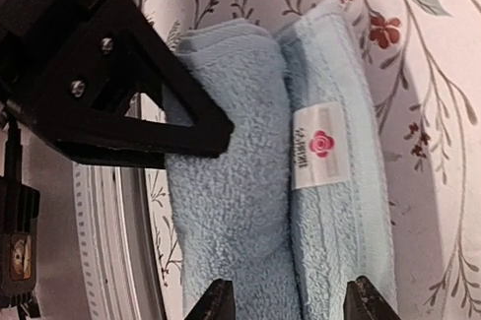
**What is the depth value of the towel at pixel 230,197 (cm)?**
I'd say 12.3 cm.

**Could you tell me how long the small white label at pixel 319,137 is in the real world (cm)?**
It's 3.1 cm long.

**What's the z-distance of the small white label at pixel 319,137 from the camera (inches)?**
The small white label at pixel 319,137 sits about 5.1 in away.

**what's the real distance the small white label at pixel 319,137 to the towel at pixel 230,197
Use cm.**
~4.1 cm

